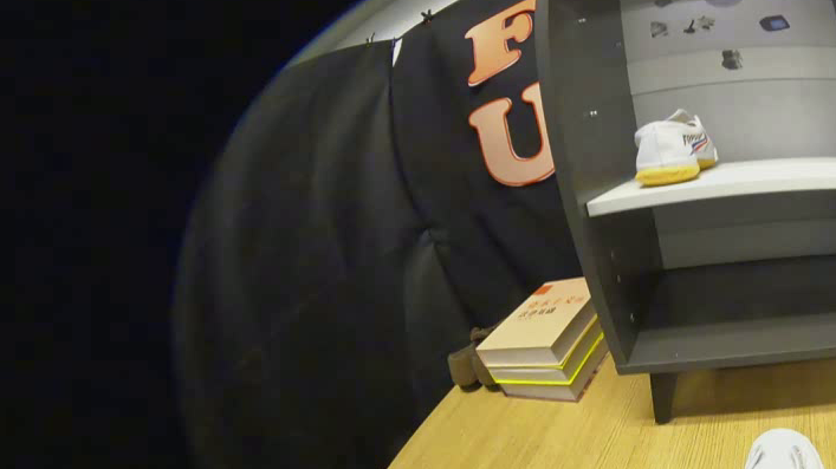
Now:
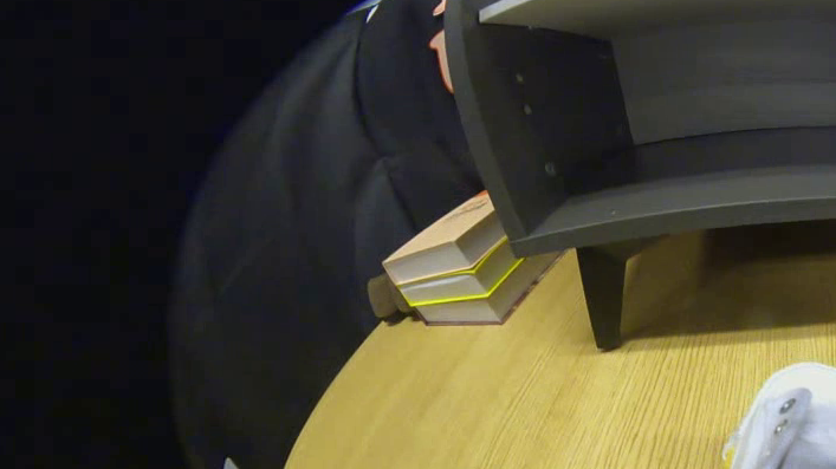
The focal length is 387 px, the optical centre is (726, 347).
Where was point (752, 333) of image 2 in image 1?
[751, 413]
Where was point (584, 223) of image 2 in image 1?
[659, 361]
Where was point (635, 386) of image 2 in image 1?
[681, 447]
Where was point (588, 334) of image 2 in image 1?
[648, 413]
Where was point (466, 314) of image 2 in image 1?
[546, 393]
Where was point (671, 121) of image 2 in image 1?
[692, 254]
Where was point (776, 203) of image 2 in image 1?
[763, 353]
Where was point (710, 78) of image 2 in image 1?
[720, 223]
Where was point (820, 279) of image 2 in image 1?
[793, 376]
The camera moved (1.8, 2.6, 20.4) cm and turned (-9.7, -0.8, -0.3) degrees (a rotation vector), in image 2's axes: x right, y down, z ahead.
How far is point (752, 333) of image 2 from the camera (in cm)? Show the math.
In image 1: (751, 413)
Lens distortion: too large to triangulate
Estimated depth ≈ 29.5 cm
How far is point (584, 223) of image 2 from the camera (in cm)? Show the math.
In image 1: (659, 361)
Lens distortion: too large to triangulate
Estimated depth ≈ 19.9 cm
